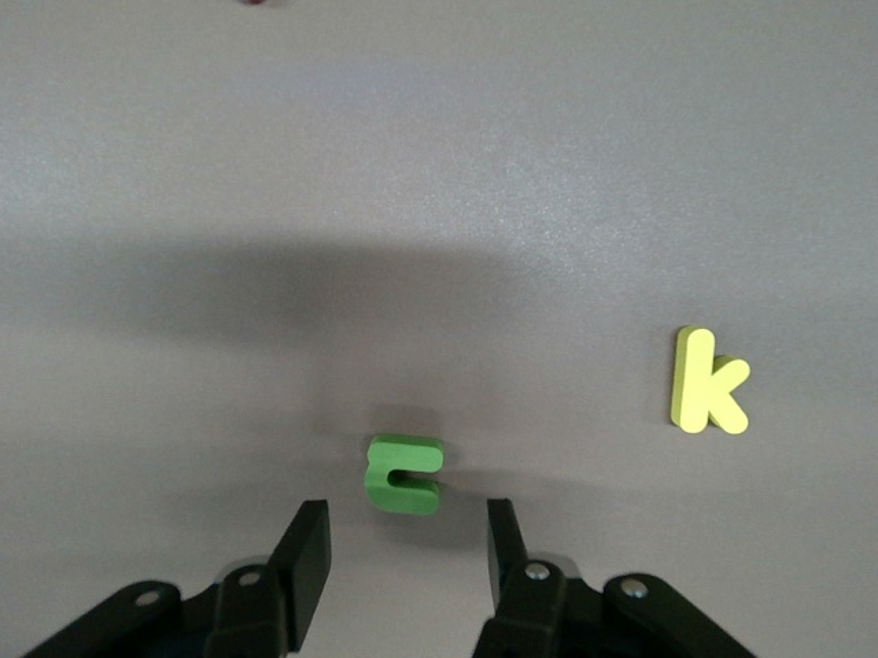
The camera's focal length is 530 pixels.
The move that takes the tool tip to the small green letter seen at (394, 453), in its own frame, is 4 mm to the left, 21 mm up and 4 mm forward.
